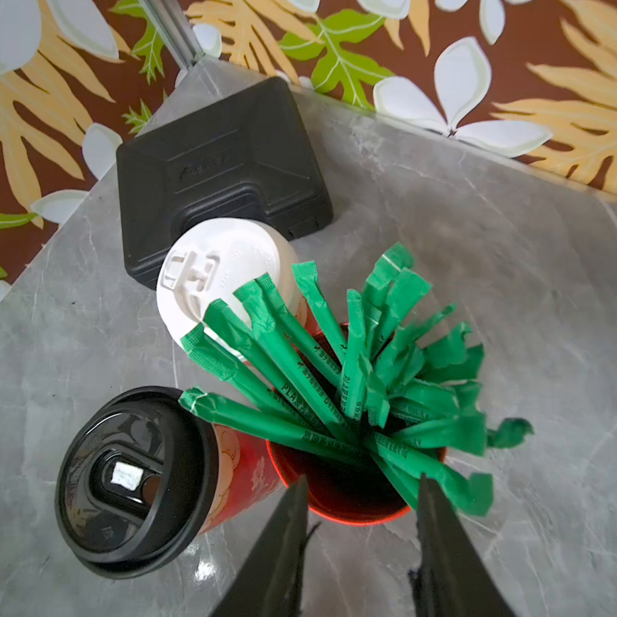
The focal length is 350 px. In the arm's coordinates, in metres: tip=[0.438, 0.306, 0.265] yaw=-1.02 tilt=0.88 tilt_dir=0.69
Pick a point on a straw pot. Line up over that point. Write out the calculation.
Straw pot: at (358, 518)
Where the gripper would land: (387, 482)
Gap right in the picture ≈ -0.014 m
Gap up in the picture ≈ -0.016 m
Picture right, in the arm's axes = (cos(yaw), sin(yaw)) = (cos(-1.02), sin(-1.02)) = (0.523, -0.852)
Picture up, in the arm's axes = (-sin(yaw), cos(yaw)) = (0.852, 0.523)
Move = gap right · picture right + gap up · picture up = -0.014 · (0.523, -0.852) + (-0.016) · (0.852, 0.523) = (-0.021, 0.004) m
Goal = tip + move = (0.438, 0.306) + (-0.021, 0.004) = (0.417, 0.310) m
Length of the move = √((-0.021)² + 0.004²) = 0.021 m
Lined up to begin with (within 0.02 m)? 0.021 ≥ 0.02, so no
